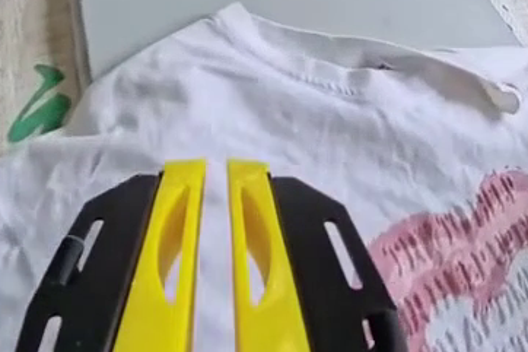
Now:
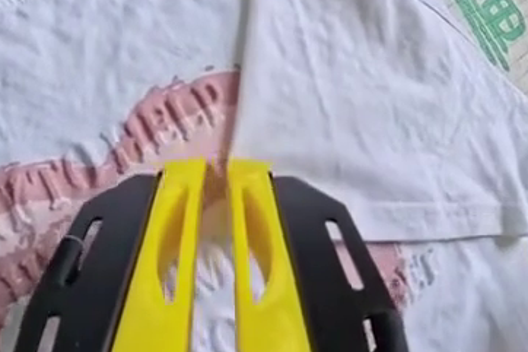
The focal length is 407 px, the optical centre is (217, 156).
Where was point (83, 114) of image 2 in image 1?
[456, 187]
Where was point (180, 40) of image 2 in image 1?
[490, 148]
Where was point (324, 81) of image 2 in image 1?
out of view
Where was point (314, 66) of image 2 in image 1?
out of view
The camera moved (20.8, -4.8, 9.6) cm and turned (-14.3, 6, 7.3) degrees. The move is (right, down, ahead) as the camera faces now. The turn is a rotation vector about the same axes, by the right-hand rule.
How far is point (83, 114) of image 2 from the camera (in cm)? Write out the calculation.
Match in image 1: (456, 187)
Lens distortion: too large to triangulate
Depth by eye: about 18.6 cm
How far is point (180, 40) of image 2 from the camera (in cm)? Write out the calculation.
Match in image 1: (490, 148)
Lens distortion: too large to triangulate
Depth by eye: about 20.7 cm
